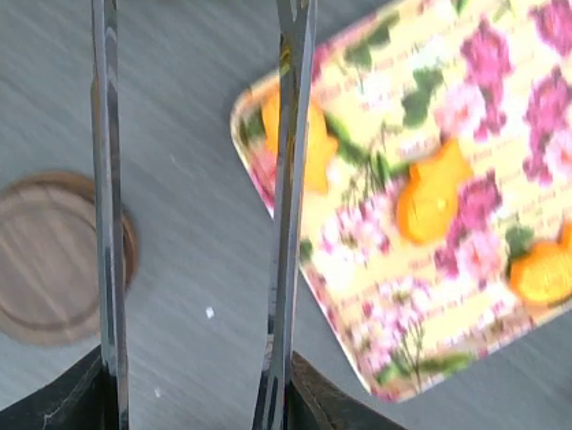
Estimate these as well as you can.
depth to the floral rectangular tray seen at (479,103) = 0.317 meters
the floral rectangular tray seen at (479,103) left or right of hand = right
